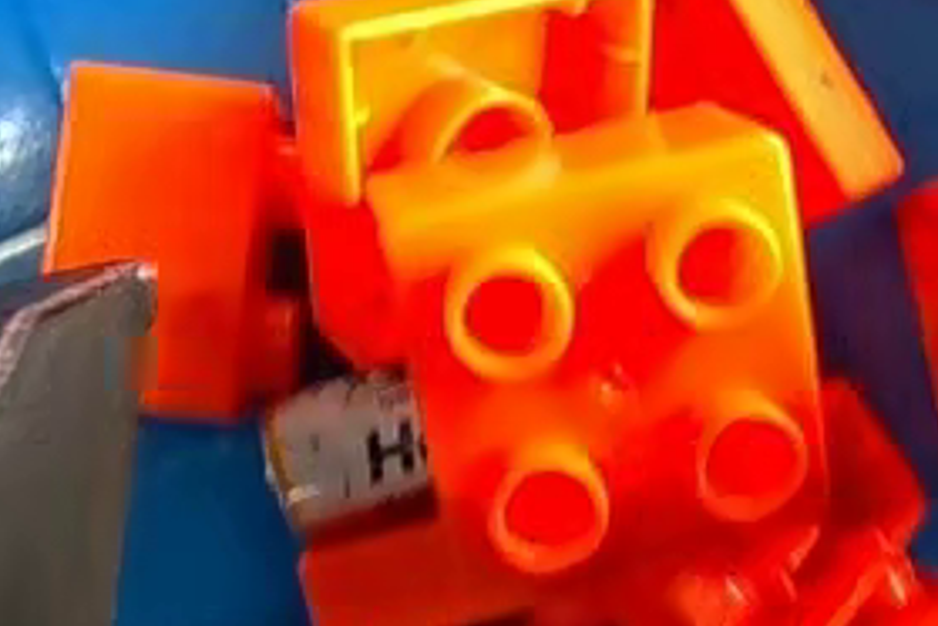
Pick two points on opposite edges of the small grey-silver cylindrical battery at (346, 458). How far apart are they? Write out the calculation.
True span ≈ 1.4 cm
Edges: (334, 378), (358, 531)
Span in the image = √((358 − 334)² + (531 − 378)²) = 155 px
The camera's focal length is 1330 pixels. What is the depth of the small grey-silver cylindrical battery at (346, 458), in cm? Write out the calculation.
Depth = focal length × true span / span in the image = 1330 × 1.4 / 155 = 12.0 cm
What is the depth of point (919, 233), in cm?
13.1
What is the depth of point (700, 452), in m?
0.101
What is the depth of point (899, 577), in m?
0.116
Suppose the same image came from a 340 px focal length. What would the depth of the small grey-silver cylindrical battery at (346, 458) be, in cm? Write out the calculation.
Depth = focal length × true span / span in the image = 340 × 1.4 / 155 = 3.1 cm
